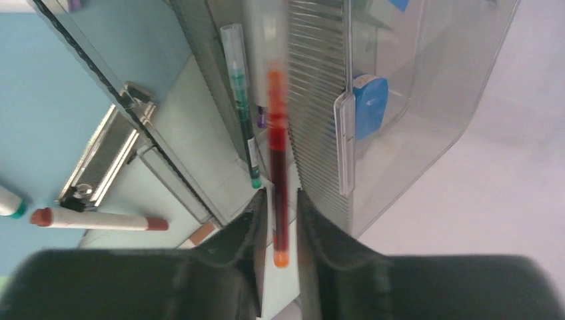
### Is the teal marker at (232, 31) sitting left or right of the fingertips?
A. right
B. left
B.

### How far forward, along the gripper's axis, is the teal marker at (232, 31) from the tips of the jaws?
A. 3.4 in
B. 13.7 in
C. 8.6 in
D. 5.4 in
A.

